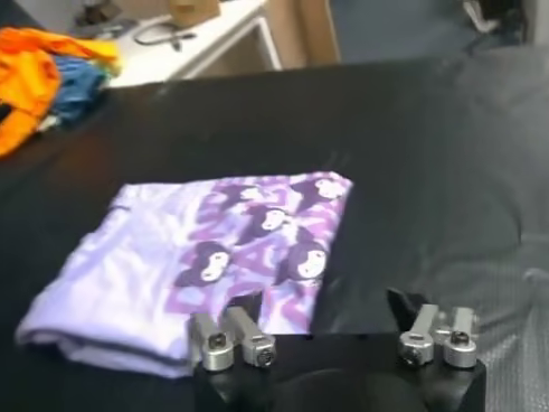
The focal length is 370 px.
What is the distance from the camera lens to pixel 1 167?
744 millimetres

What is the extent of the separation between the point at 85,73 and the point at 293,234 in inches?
30.62

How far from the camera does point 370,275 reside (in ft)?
0.877

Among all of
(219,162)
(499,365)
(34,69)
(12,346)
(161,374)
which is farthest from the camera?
(34,69)

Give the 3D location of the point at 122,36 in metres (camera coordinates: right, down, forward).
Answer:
(-0.511, -0.573, 1.302)

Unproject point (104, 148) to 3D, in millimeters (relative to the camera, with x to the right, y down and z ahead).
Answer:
(-276, -94, 631)

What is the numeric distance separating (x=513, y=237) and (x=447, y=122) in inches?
6.18

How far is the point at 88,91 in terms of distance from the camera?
0.833 m

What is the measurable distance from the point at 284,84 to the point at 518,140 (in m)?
0.343

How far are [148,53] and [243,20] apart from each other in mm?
283

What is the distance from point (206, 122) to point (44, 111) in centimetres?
48.1

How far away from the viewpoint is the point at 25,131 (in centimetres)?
81.2

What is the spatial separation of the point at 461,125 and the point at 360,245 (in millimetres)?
171

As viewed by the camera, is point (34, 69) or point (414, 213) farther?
point (34, 69)

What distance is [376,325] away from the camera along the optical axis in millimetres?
239

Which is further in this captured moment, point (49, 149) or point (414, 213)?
point (49, 149)

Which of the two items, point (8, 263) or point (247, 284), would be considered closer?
point (247, 284)

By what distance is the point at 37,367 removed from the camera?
0.330 m

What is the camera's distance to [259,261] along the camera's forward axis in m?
0.288

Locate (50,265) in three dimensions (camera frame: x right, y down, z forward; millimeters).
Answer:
(-251, 68, 437)

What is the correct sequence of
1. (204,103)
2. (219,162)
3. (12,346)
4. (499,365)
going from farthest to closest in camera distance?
(204,103), (219,162), (12,346), (499,365)

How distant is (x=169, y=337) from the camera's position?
269mm

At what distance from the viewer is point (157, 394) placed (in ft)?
0.874
